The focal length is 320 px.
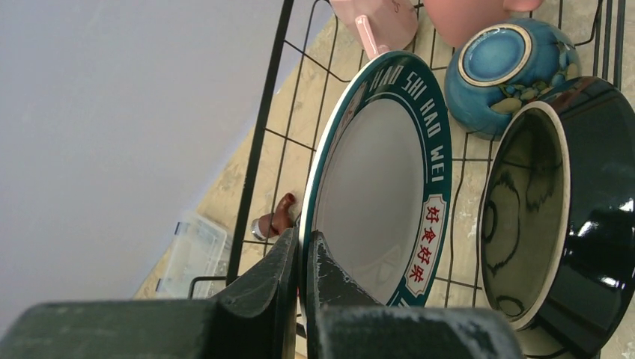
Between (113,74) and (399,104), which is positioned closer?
(399,104)

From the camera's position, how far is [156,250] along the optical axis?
727 millimetres

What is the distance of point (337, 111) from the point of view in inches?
5.48

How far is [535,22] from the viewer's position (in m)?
0.290

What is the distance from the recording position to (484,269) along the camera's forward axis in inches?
10.98

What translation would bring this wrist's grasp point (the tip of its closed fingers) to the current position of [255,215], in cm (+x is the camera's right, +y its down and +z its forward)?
(-10.9, 3.5, 42.1)

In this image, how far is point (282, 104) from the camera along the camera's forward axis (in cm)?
59.0

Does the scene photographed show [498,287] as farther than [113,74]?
No

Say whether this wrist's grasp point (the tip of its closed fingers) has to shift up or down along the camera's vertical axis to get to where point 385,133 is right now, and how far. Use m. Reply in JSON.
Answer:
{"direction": "up", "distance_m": 0.056}

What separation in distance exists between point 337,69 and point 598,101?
0.395 meters

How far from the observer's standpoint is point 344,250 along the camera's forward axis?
7.81 inches

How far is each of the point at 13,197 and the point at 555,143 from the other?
0.688m

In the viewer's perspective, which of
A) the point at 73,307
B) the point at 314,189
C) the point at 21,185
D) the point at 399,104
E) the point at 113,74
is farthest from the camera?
the point at 21,185

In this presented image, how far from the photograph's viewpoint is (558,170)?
186 mm

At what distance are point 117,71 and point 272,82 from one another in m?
0.245

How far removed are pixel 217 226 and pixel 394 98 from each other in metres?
0.451

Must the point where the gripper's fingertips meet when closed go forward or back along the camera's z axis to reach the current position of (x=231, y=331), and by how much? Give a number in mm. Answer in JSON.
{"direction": "back", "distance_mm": 106}

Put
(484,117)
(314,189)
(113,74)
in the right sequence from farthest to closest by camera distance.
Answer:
(113,74), (484,117), (314,189)

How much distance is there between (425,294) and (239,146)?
477 mm

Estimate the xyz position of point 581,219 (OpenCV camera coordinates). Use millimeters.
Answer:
(132, 19, 162)

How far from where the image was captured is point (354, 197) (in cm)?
20.1

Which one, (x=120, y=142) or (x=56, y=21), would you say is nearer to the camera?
(x=56, y=21)

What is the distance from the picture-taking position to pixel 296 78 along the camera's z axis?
1.910 ft

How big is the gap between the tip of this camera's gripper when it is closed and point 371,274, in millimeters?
98

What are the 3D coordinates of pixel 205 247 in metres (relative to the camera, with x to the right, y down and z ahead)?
(-0.210, 0.121, 0.583)

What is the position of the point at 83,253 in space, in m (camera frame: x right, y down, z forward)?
(-0.469, 0.144, 0.630)

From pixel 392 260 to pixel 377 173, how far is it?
0.251ft
